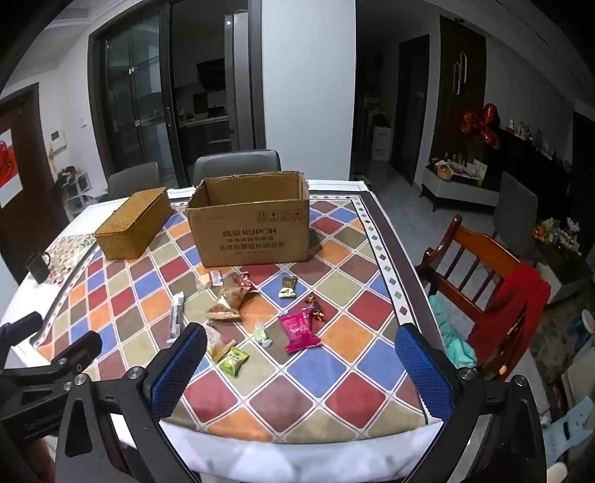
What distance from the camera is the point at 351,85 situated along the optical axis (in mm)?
1150

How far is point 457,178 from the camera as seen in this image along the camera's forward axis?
1.88m

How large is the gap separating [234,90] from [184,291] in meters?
1.62

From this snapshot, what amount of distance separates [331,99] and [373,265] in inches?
50.06

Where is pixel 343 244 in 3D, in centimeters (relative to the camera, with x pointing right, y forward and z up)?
(10.0, 53.8, 2.8)

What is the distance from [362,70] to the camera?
2.89m

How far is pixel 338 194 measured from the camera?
2.462 ft

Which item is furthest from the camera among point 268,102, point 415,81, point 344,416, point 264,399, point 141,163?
point 415,81

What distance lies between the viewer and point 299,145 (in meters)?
1.44

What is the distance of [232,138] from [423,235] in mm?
1805

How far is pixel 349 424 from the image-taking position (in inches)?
9.55

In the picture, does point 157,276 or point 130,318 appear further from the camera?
point 157,276

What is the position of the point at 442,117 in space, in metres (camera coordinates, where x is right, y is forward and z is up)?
(1.515, 1.776, 1.477)

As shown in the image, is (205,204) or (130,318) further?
(205,204)

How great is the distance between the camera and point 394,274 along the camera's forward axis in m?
0.46

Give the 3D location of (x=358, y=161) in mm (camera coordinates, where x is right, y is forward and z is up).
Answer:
(899, 3310, 1489)

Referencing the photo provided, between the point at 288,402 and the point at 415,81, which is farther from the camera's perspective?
the point at 415,81

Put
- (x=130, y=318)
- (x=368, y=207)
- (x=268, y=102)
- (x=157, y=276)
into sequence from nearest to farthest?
(x=130, y=318), (x=157, y=276), (x=368, y=207), (x=268, y=102)

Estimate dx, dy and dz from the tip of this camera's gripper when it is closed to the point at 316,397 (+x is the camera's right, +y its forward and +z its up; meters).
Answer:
(0.020, 0.147, -0.161)

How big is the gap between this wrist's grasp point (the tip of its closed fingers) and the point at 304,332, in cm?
21.6

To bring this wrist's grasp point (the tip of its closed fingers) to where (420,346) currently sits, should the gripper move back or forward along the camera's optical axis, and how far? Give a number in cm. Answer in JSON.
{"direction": "back", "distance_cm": 4.5}

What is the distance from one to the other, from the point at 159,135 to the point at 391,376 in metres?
2.20

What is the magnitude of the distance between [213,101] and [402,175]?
10.595 feet

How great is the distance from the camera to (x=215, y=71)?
249.2 cm

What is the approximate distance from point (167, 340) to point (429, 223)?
7.380 feet

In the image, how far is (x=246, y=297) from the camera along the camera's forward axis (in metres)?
0.42

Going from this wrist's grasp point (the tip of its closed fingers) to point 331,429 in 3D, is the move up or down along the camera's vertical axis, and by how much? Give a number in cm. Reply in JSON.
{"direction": "down", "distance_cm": 19.3}
